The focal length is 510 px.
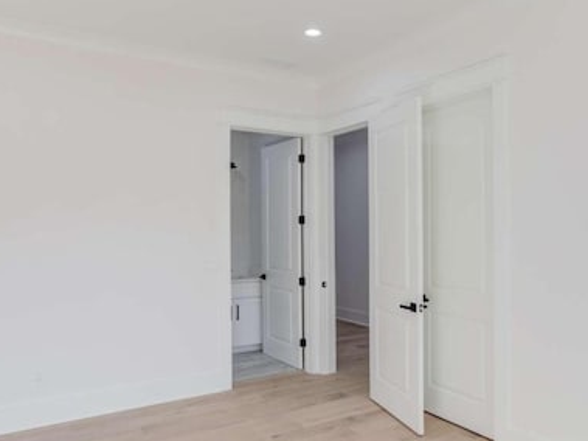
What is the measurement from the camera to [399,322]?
12.2 ft

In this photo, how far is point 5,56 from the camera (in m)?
3.82

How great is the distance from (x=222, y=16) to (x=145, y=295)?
7.39 ft

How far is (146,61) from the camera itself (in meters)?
4.30

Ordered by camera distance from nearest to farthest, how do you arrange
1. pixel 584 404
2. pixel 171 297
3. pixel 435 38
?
pixel 584 404 < pixel 435 38 < pixel 171 297

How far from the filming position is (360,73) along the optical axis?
174 inches

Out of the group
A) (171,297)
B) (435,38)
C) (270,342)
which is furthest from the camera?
(270,342)

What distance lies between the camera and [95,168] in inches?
162

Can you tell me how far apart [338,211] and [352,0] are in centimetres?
505

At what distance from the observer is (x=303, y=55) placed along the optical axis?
4.27 metres

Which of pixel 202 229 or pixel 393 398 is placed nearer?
pixel 393 398

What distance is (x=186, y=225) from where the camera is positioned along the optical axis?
4437 mm

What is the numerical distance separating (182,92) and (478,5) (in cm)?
248

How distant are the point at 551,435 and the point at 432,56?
259cm

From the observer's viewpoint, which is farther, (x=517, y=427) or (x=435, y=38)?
(x=435, y=38)

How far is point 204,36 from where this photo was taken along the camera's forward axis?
3915 millimetres

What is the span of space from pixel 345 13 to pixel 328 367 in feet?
10.6

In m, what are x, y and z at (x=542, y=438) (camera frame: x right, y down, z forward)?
(1.43, 1.26, 2.80)

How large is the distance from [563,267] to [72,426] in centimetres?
353

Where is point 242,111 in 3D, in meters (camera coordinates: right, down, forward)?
(-0.45, -0.99, 4.70)

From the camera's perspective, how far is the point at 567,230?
2692mm

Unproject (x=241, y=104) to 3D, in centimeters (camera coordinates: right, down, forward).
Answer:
(-46, -105, 470)
